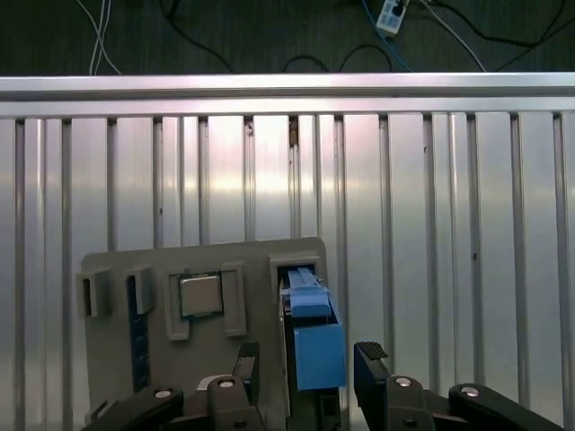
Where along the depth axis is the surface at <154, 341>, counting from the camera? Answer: 298 mm
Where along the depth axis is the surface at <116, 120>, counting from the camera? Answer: 316 mm
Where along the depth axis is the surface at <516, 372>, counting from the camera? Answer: 312 mm
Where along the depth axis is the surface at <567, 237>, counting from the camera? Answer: 317 mm
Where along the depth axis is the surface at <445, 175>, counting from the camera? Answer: 317 mm
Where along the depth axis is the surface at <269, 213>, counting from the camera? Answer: 312 mm
